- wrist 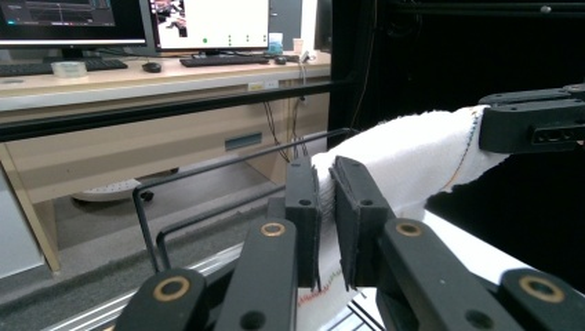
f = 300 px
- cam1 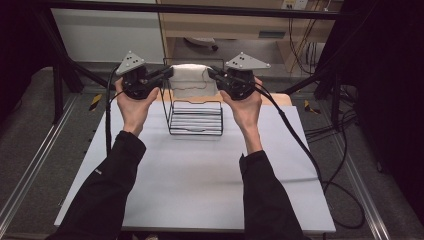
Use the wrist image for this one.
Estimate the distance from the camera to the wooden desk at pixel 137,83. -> 112.9 cm.
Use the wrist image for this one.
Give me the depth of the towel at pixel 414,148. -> 13.0 cm.
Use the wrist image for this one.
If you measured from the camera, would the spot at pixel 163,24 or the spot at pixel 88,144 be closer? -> The spot at pixel 88,144.
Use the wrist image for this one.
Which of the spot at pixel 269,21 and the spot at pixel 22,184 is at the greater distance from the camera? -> The spot at pixel 269,21.
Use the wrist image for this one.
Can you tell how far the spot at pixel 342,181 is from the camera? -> 9.5 cm.
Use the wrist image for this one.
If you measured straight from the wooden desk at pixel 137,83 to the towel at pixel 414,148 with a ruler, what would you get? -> 122.6 cm.
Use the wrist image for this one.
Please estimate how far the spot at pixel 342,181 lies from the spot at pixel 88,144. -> 132.4 cm.
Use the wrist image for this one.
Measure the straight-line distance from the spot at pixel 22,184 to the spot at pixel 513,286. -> 143.1 cm.
